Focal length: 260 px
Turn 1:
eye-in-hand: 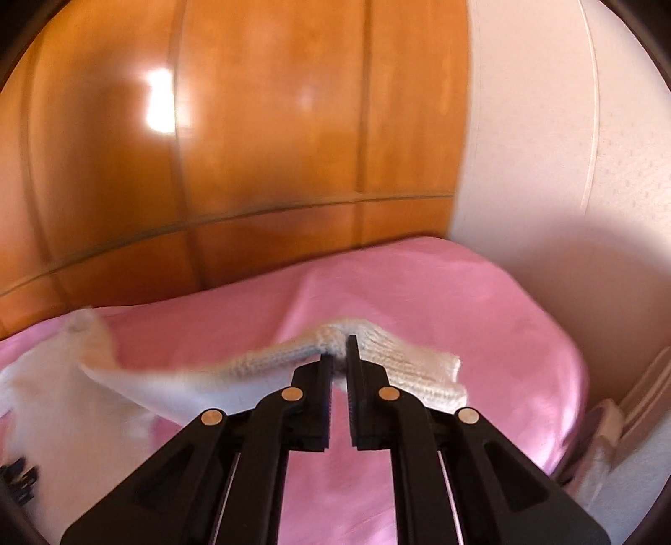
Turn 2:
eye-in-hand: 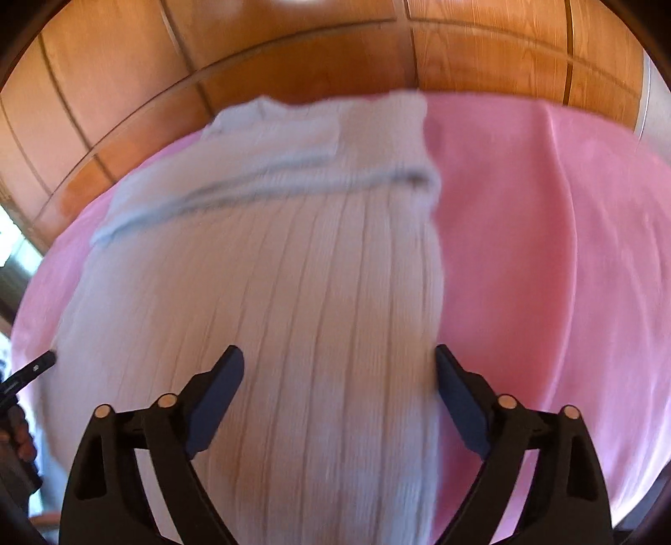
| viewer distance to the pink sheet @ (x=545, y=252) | 12.3 centimeters |
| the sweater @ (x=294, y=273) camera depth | 15.4 centimeters |
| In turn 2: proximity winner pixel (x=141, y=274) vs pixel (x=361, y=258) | pixel (x=361, y=258) |
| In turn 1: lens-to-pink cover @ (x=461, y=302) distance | 46.5 centimeters |
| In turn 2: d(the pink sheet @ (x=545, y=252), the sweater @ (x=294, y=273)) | 16.1 centimeters |
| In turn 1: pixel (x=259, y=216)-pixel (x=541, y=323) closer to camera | pixel (x=541, y=323) |
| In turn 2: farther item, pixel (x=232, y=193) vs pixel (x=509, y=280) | pixel (x=232, y=193) |
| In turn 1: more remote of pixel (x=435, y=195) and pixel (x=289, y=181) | pixel (x=435, y=195) |
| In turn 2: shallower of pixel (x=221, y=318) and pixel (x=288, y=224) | pixel (x=221, y=318) |
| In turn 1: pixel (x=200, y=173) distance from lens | 46.2 centimeters |
